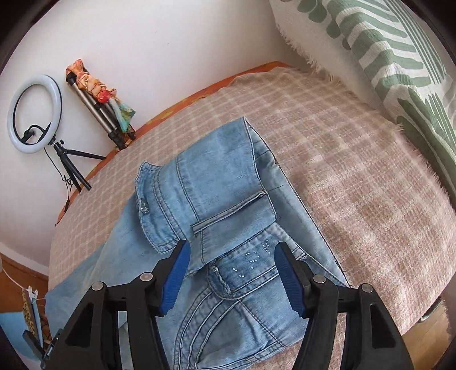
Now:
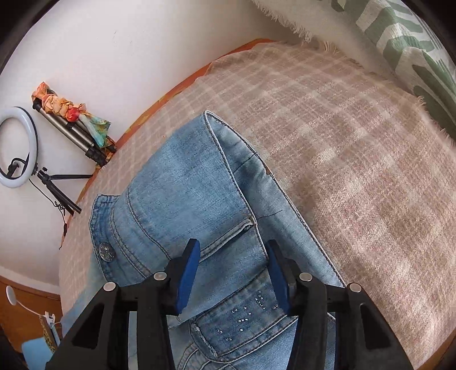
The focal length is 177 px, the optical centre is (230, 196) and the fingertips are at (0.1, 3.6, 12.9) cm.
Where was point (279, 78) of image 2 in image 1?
[290, 101]
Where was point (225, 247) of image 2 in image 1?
[245, 207]
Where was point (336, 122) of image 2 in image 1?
[326, 138]
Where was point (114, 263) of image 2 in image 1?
[147, 217]
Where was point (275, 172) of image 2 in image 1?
[279, 166]
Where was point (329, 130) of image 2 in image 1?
[320, 143]
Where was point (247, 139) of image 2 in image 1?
[265, 140]
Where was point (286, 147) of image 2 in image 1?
[289, 151]
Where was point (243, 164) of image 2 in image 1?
[260, 155]
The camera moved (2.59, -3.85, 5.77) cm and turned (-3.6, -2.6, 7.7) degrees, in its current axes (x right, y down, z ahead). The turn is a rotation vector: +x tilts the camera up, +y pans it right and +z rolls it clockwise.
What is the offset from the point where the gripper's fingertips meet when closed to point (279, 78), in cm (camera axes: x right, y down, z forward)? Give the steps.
In image 1: (290, 101)
Lens distortion: too large to triangulate
Estimated depth ≈ 19.9 cm
Right of the camera ≈ 6.9 cm
Down from the camera ≈ -16.3 cm
Offset = (right, down, depth) − fingertips = (6.9, -16.3, 19.9) − (0.1, 3.6, 12.9) = (6.8, -19.9, 7.0) cm
Between the fingers? no
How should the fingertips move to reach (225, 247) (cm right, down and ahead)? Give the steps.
In image 1: (245, 207)
Lens distortion: small
Corrected for the turn = (245, 207) rotated by (3.6, 2.6, -7.7) degrees = (254, 193)
Disparity in y = 193 − 247 = -54 px
Pixels from centre = 193 − 196 = -3 px
Depth = (focal length × move down − pixels from centre × move ahead) / disparity = (177 × (-3.85) − (-3) × 5.77) / (-54) = (-681.45 − (-17.31)) / (-54) = -664.14 / (-54) = 12.3 cm
Right of the camera ≈ -0.4 cm
Down from the camera ≈ 3.7 cm
Offset = (right, down, depth) − fingertips = (-0.4, 3.7, 12.3) − (0.1, 3.6, 12.9) = (-0.5, 0.1, -0.6) cm
Between the fingers? yes
